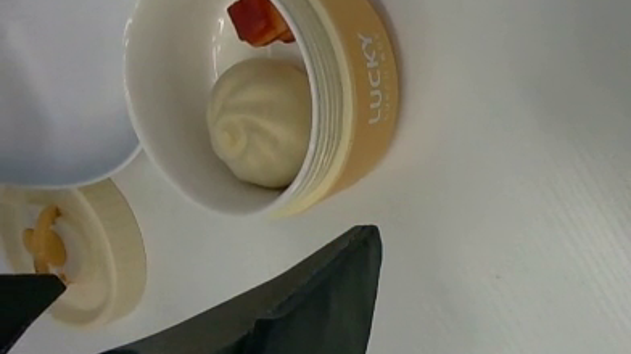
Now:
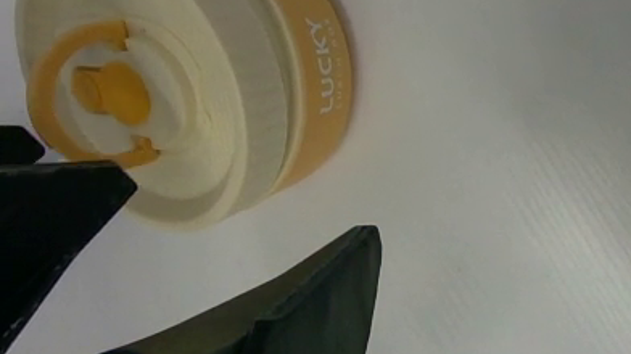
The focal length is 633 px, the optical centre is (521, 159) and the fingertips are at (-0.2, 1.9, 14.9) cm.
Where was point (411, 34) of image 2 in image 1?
[456, 49]
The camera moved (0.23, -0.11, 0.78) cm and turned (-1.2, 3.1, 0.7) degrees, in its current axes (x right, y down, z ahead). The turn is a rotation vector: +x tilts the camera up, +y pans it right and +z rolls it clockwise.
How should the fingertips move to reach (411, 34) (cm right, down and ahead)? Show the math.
In image 1: (456, 49)
Lens distortion: small
Without the rotation = (456, 49) rotated by (1.2, -3.1, -0.7) degrees = (419, 35)
Shift in x = 419 - 411 = 8 px, too small to triangulate
Depth by eye ≈ 26.1 cm
Right of the camera = (x - centre x) × depth / focal length = (411 - 521) × 26.1 / 633 = -4.5 cm
Down from the camera = (y - centre y) × depth / focal length = (34 - 159) × 26.1 / 633 = -5.2 cm
From the fingertips = (right, down, depth) - fingertips = (-4.5, -5.2, 26.1) - (-0.2, 1.9, 14.9) = (-4.3, -7.1, 11.2) cm
Between the fingers? no
